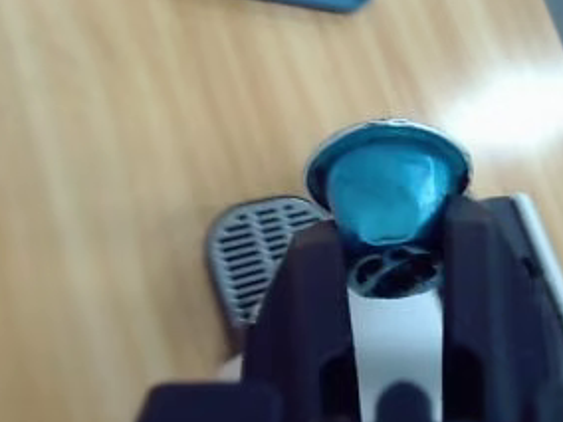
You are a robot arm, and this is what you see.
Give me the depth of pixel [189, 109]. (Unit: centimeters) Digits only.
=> 42
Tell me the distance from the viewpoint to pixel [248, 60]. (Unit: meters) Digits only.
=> 0.45
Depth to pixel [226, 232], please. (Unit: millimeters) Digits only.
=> 367
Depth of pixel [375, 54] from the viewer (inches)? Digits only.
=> 19
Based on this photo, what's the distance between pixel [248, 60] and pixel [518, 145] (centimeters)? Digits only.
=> 24
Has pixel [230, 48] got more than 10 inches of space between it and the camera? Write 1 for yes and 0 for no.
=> 1
